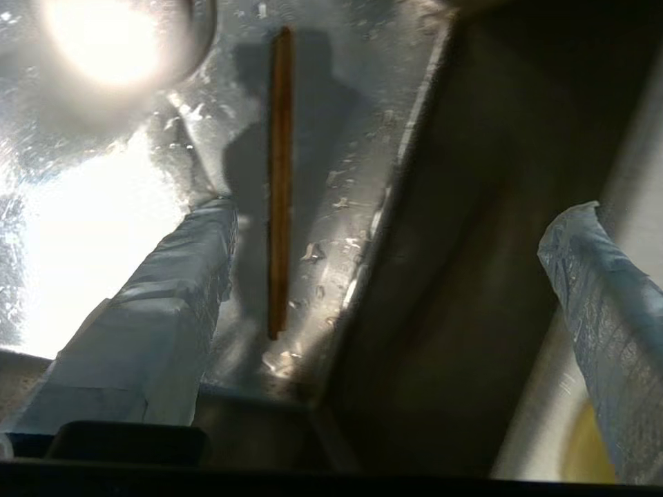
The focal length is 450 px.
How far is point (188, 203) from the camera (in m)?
0.345
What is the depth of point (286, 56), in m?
0.341
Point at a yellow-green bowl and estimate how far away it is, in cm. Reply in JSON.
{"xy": [581, 449], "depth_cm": 21.3}
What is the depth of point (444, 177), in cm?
33.3
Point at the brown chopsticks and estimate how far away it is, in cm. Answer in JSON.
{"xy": [280, 179], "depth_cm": 35.9}
